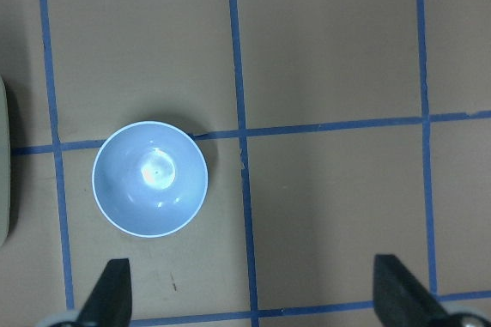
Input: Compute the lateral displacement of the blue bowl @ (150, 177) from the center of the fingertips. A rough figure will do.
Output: left 0.10 metres
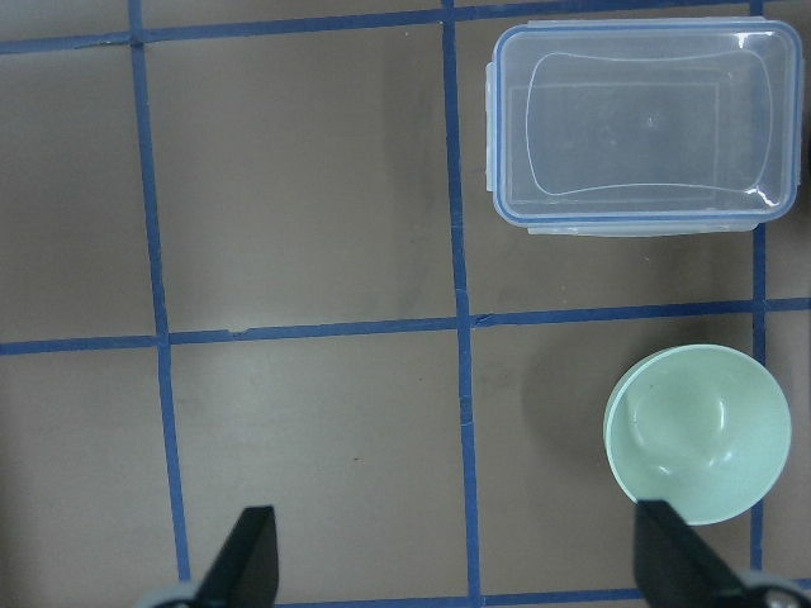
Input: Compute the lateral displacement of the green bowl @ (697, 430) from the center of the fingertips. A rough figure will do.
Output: right 0.22 metres
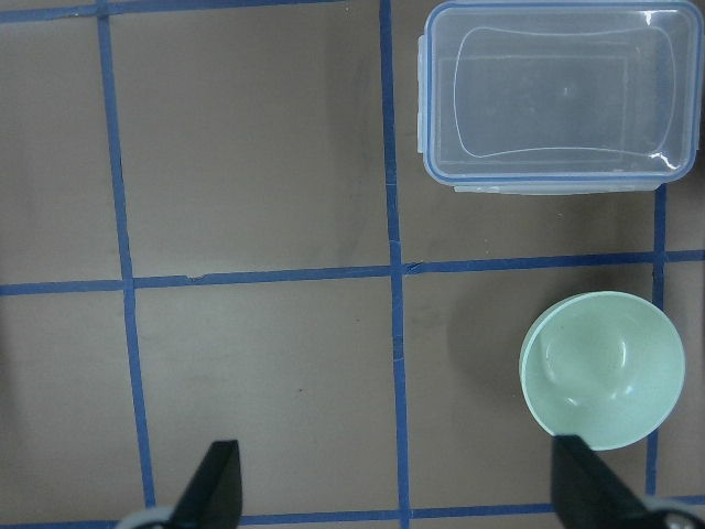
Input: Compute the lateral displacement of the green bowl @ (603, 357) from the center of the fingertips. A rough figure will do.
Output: right 0.21 metres
